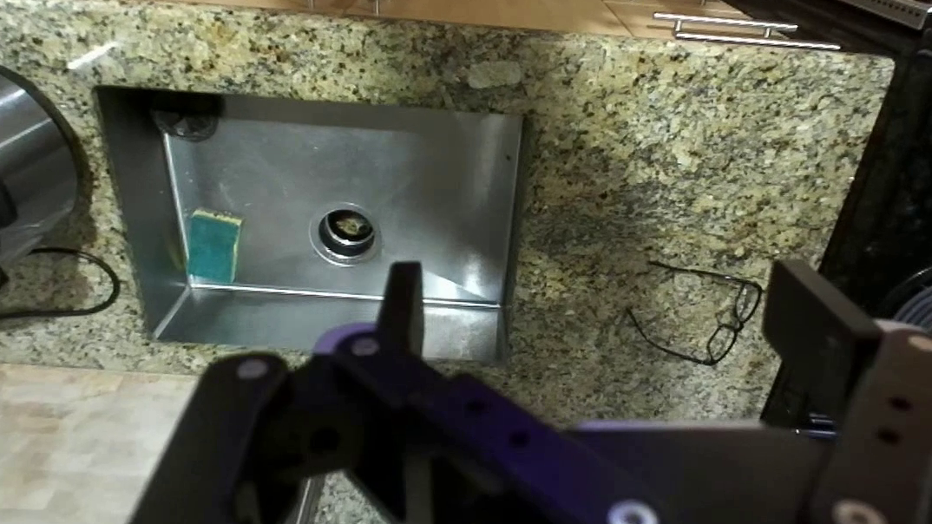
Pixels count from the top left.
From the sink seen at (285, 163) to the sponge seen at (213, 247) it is one hundred ninety-five millimetres.
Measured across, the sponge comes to eighty millimetres.
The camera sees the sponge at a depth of one thousand six millimetres.
